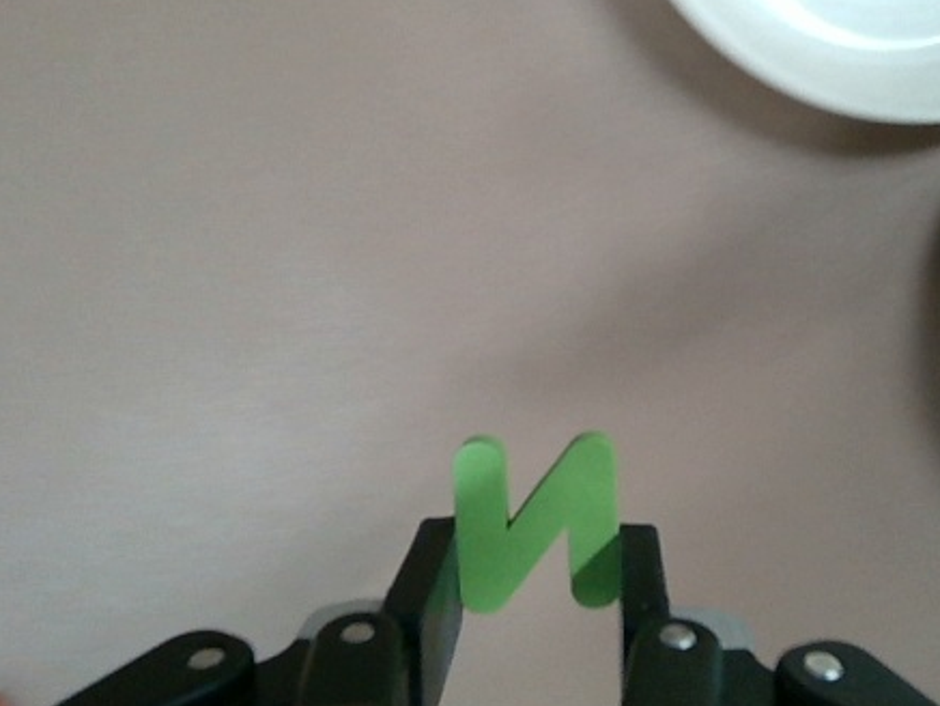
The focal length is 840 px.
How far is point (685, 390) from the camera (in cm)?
28.5
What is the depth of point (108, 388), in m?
0.270
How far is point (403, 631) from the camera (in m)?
0.123
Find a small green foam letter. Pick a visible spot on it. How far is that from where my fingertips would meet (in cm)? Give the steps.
Where the fingertips would meet: at (537, 593), depth ≈ 16.4 cm
Small green foam letter: at (571, 500), depth ≈ 15.1 cm
Forward = object depth - fingertip depth = 15.1 - 16.4 = -1.3 cm
Right of the fingertips ≈ 0.7 cm
Down from the fingertips ≈ -2.2 cm
Distance = √(forward² + right² + down²) = √((-1.3)² + 0.7² + (-2.2)²) = 2.6 cm
